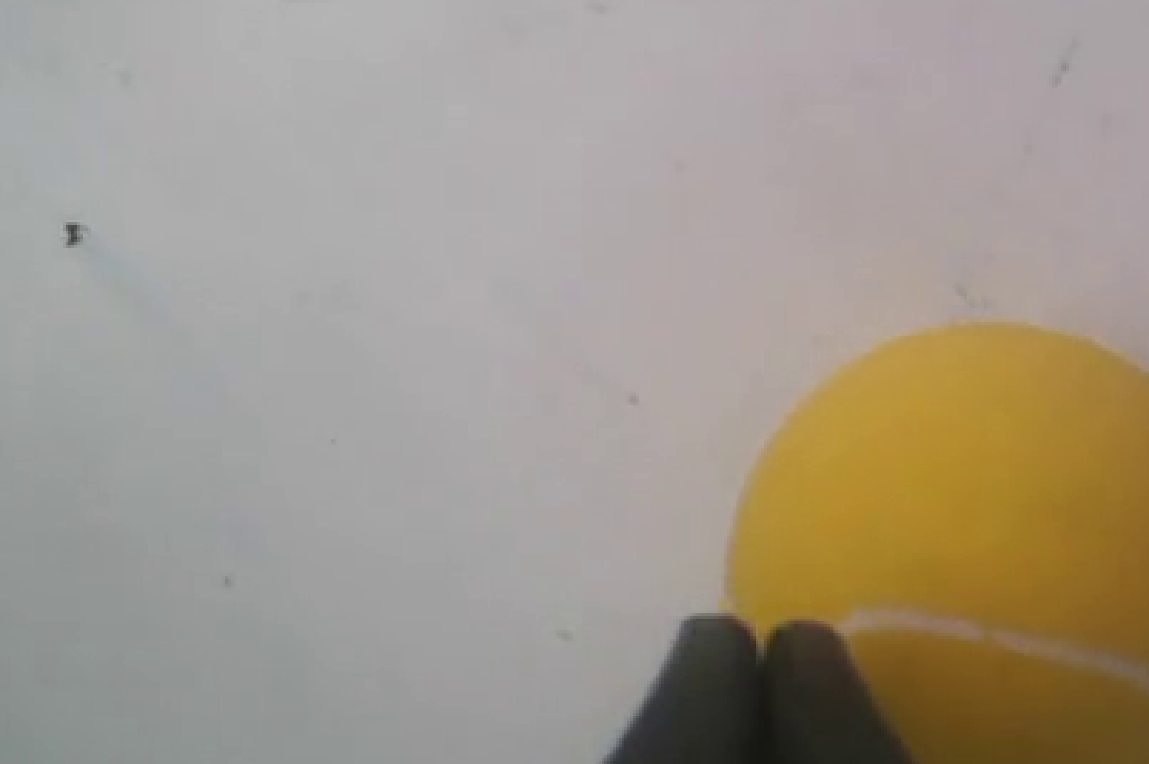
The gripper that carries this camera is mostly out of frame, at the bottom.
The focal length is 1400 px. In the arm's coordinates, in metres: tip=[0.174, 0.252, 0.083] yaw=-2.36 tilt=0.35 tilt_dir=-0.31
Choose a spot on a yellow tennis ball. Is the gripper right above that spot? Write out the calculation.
Yellow tennis ball: at (999, 580)
Going straight down, the gripper lands at: (832, 571)
Offset right in the image ≈ 0.020 m
Offset up in the image ≈ 0.012 m
Image right, in the arm's axes = (cos(yaw), sin(yaw)) = (cos(-2.36), sin(-2.36)) = (-0.710, -0.704)
Image up, in the arm's axes = (-sin(yaw), cos(yaw)) = (0.704, -0.710)
Move = offset right × image right + offset up × image up = 0.020 × (-0.710, -0.704) + 0.012 × (0.704, -0.710) = (-0.006, -0.023) m
Goal = tip + move = (0.174, 0.252) + (-0.006, -0.023) = (0.168, 0.229) m
Length of the move = √((-0.006)² + (-0.023)²) = 0.024 m
Lined up (within 0.02 m)? 0.024 ≥ 0.02, so no
